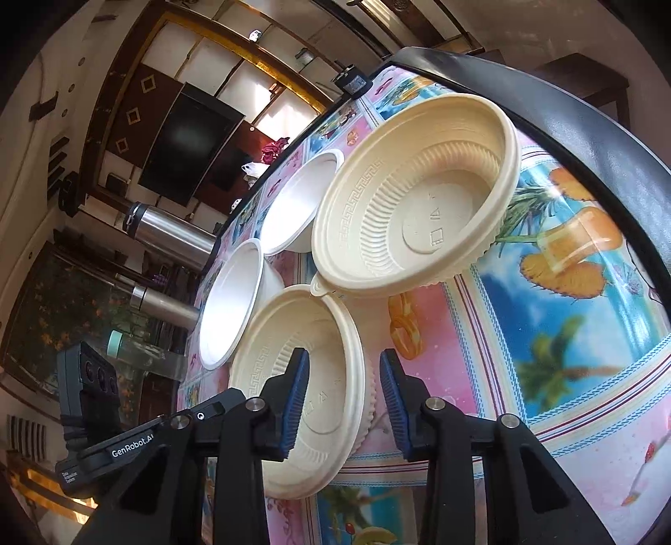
<question>Please identify which of point (256, 149) and point (469, 483) is nearest the camera.
a: point (256, 149)
b: point (469, 483)</question>
<answer>b</answer>
<question>What distance separates point (124, 332) from the camera?
a: 94 in
b: 60 in</question>
<answer>a</answer>
<question>camera to point (425, 266) distance pls
a: 2 in
b: 4 in</question>
<answer>b</answer>
<question>Of point (209, 343) and point (390, 503), which has the smaller depth?
a: point (209, 343)
b: point (390, 503)</question>
<answer>b</answer>
<question>Compute the depth of point (179, 132) in camera coordinates.
a: 44 in
b: 100 in
c: 29 in
d: 66 in</question>
<answer>d</answer>
<question>Find the real distance, not the image one, between point (390, 503) and point (179, 132).
a: 106 in
b: 324 in
c: 185 in</question>
<answer>a</answer>
